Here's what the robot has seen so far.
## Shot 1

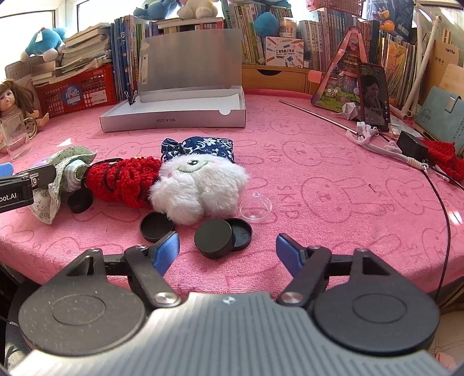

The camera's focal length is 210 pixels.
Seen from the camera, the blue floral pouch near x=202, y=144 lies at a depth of 26 centimeters.
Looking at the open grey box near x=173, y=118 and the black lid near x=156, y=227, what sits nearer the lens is the black lid.
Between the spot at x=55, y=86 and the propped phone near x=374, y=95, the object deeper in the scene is the spot at x=55, y=86.
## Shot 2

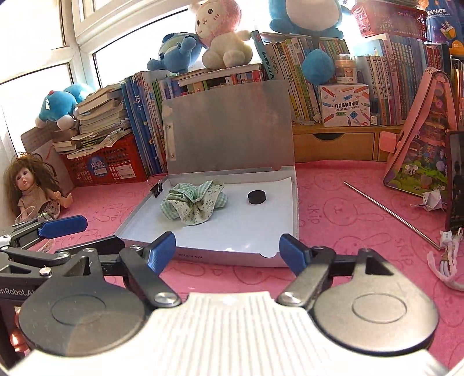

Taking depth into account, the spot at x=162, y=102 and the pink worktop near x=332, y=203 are 46 centimeters apart.
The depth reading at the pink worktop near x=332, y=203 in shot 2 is 36 centimeters.
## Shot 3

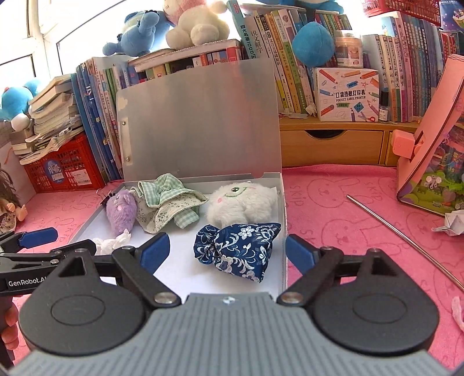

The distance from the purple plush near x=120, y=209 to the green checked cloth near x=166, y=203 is 7 centimeters.
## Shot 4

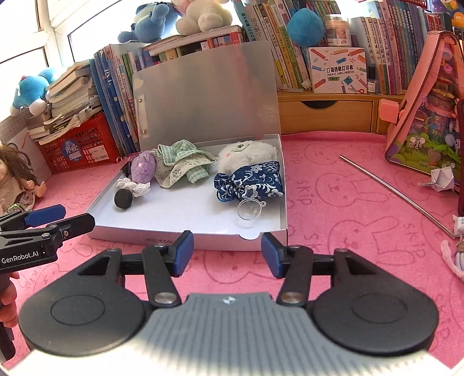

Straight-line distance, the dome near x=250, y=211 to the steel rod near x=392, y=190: 21 centimeters.
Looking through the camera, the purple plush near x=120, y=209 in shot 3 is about 29 centimeters away.
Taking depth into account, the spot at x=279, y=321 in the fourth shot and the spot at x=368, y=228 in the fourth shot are 23 centimeters apart.
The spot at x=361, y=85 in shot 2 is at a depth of 38 centimeters.
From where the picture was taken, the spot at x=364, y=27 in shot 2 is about 37 centimeters away.
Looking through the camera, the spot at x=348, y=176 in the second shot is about 42 centimeters away.
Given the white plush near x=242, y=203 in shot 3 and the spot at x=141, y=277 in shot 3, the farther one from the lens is the white plush near x=242, y=203 in shot 3.
